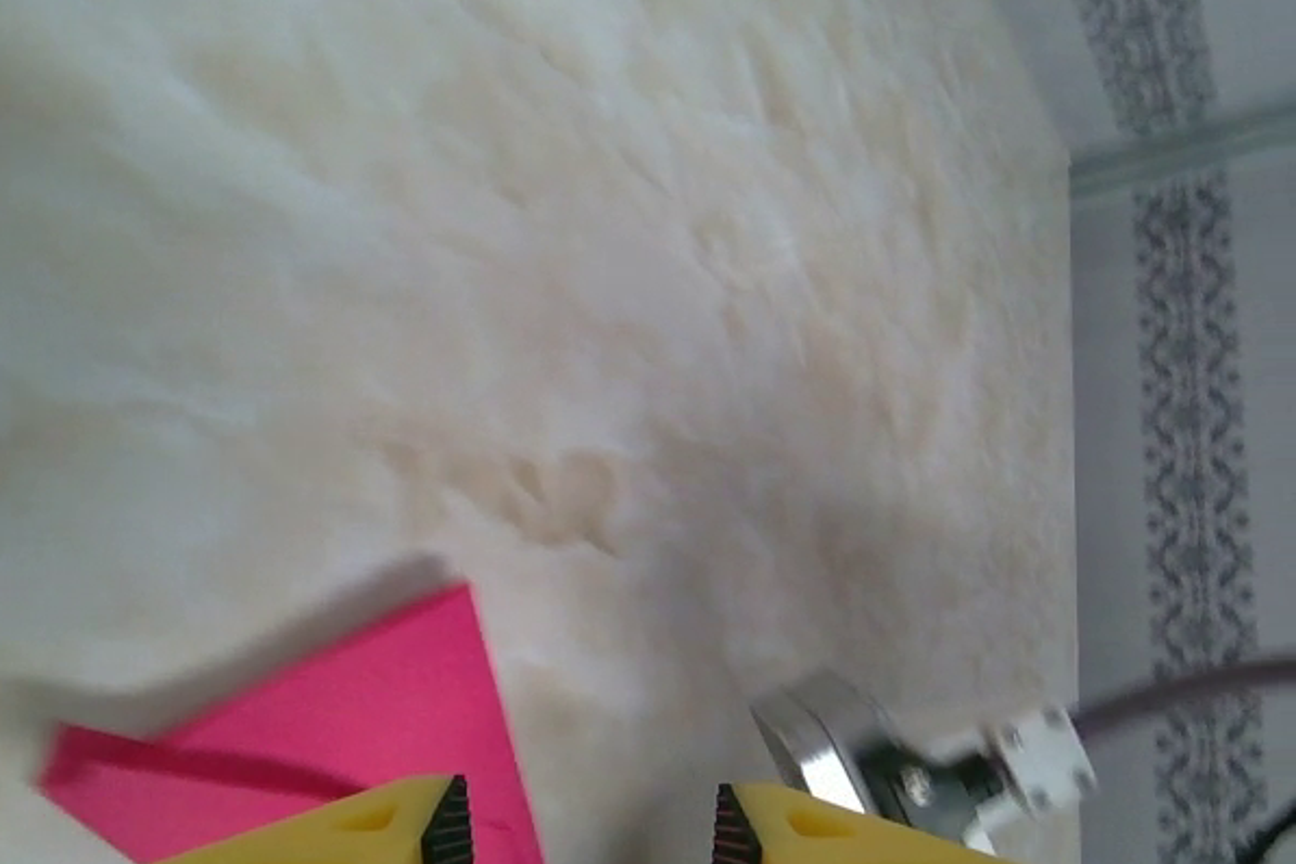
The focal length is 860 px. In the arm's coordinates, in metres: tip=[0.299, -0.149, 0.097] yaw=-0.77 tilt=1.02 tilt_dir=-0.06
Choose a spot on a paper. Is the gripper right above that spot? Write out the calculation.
Paper: at (341, 708)
Where the gripper would land: (216, 747)
Error right in the picture ≈ 0.024 m
Error up in the picture ≈ 0.005 m
Picture right, in the arm's axes = (cos(yaw), sin(yaw)) = (cos(-0.77), sin(-0.77)) = (0.718, -0.696)
Picture up, in the arm's axes = (-sin(yaw), cos(yaw)) = (0.696, 0.718)
Move = error right × picture right + error up × picture up = 0.024 × (0.718, -0.696) + 0.005 × (0.696, 0.718) = (0.021, -0.013) m
New position = tip + move = (0.299, -0.149) + (0.021, -0.013) = (0.320, -0.162) m
Distance to move = √(0.021² + (-0.013)²) = 0.025 m
Lined up (within 0.02 m)? 0.025 ≥ 0.02, so no
